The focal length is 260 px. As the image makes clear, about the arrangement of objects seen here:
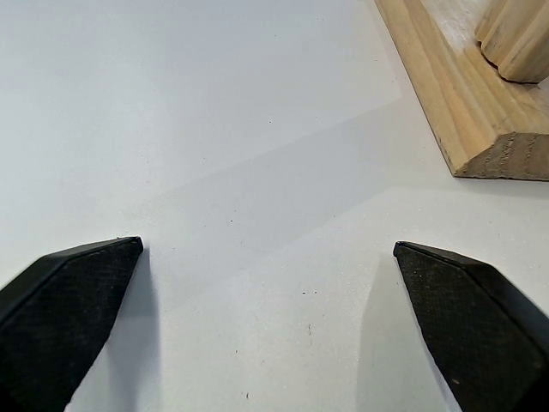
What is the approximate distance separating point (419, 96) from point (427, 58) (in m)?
0.016

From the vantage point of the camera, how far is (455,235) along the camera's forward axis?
101 mm

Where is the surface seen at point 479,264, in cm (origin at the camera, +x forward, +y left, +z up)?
(6.4, -5.1, -1.0)

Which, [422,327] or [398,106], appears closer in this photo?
[422,327]

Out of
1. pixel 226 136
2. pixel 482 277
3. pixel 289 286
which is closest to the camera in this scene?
pixel 482 277

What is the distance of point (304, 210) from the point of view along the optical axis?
0.344ft

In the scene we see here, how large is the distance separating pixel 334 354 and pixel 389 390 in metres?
0.018

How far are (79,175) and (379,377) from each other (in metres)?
0.134

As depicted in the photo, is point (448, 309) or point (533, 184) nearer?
point (448, 309)

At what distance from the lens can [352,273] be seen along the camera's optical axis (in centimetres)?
9.4

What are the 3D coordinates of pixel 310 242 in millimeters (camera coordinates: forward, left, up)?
(99, -14, -7)

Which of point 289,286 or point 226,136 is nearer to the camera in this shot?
point 289,286

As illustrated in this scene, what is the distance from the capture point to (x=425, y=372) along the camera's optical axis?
80 mm

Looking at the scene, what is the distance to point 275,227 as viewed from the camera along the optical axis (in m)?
0.101

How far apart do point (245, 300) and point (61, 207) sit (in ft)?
0.268

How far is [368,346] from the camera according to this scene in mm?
83

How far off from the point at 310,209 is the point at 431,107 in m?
0.078

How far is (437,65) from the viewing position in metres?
0.117

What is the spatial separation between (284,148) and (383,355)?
9.0 cm

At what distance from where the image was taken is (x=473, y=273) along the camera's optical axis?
62 mm

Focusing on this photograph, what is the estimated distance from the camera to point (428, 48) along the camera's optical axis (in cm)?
12.3

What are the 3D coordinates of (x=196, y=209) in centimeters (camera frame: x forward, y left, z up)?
(10.4, 3.1, 0.6)

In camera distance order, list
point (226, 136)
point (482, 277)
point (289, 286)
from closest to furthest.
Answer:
1. point (482, 277)
2. point (289, 286)
3. point (226, 136)
